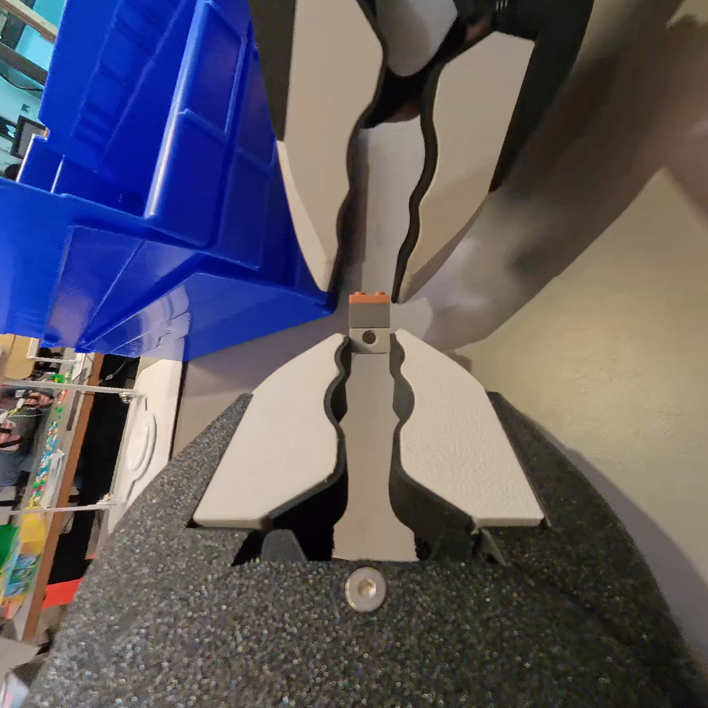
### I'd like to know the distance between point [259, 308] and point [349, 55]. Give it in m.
Approximately 0.160 meters.

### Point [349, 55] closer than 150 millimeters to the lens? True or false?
True

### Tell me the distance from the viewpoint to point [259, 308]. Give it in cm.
Point [259, 308] sits about 23.7 centimeters away.

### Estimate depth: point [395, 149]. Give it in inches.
Estimated at 9.9 inches.

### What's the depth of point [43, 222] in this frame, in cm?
Approximately 14.7 centimeters.

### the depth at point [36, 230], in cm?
That's 15.2 centimeters.

